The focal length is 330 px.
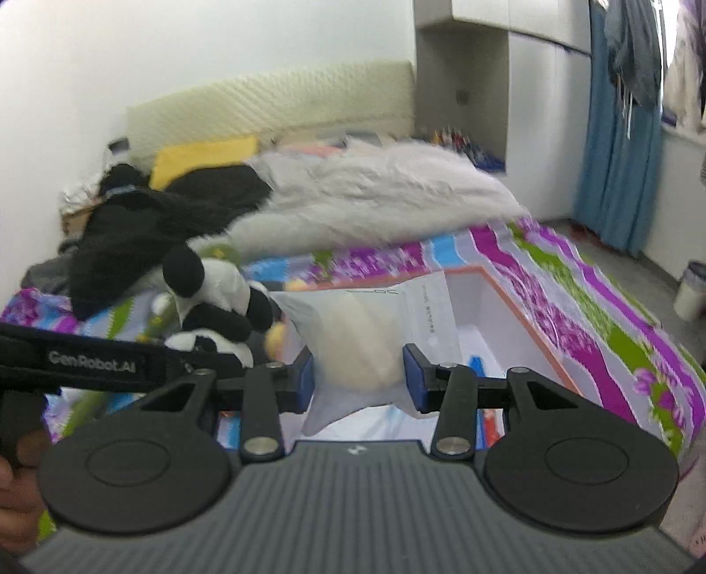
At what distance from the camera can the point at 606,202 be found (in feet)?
5.526

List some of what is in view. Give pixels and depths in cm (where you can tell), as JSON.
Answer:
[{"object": "clear plastic bag", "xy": [358, 340]}, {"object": "panda", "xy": [212, 296], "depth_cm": 19.4}]

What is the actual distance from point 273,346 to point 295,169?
85.3cm

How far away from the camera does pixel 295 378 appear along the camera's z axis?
0.354 feet

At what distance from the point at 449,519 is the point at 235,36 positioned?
221.0 centimetres

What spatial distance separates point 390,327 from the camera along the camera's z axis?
153mm

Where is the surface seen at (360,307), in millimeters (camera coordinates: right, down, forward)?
(1, 15, 155)

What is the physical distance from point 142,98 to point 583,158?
2.966 metres

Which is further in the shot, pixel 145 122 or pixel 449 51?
pixel 449 51

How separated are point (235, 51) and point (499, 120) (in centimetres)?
163.5

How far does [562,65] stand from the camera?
1.402m

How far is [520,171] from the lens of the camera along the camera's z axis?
1.752m

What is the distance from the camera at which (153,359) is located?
0.107 metres

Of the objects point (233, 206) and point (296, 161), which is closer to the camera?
point (233, 206)

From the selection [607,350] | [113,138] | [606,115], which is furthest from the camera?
[113,138]

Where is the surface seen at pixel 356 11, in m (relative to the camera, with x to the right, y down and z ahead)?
(-0.008, -1.622, 1.538)

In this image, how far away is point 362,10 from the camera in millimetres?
1539

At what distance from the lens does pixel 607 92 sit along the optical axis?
4.581 feet
